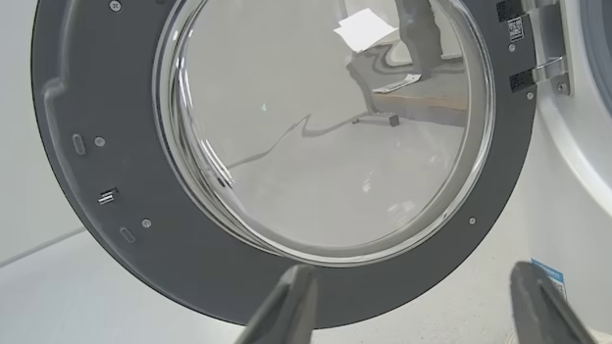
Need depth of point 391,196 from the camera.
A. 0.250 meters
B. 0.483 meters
B.
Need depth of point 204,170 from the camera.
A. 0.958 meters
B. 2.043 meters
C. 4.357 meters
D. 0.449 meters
D.
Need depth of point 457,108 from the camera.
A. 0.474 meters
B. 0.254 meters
A.
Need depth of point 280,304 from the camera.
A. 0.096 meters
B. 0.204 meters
A.
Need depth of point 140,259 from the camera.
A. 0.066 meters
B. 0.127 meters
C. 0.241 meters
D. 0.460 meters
D.
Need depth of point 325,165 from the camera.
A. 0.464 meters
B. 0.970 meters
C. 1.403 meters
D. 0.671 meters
A.
